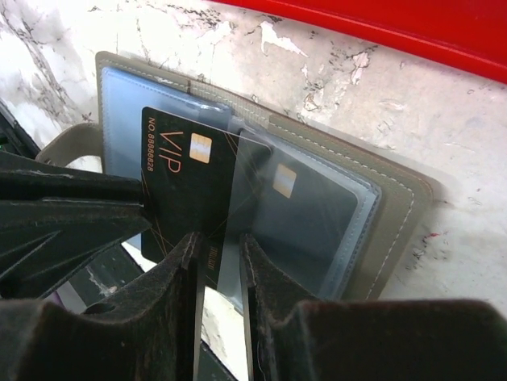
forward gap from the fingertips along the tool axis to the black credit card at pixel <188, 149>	2.5 cm
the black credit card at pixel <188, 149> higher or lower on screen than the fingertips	higher
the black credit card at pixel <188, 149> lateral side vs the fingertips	left
